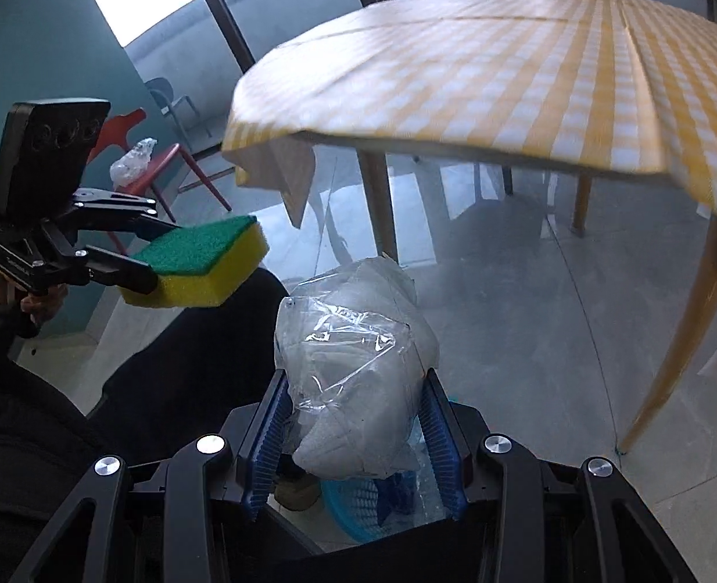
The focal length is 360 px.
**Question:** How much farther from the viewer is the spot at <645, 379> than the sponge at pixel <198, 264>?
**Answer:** approximately 44.2 cm

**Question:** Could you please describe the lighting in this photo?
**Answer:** Daylight, with reflections on the floor.

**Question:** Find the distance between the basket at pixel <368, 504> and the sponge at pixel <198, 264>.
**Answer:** approximately 54.0 cm

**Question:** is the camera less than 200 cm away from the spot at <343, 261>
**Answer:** yes

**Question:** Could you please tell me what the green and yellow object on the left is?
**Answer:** It is a sponge with a green scouring side.

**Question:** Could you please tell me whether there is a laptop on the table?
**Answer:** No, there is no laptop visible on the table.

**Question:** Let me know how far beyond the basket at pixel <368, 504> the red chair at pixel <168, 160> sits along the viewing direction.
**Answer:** approximately 75.6 cm

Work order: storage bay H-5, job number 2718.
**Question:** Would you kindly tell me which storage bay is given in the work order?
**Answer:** The storage bay given is H-5.

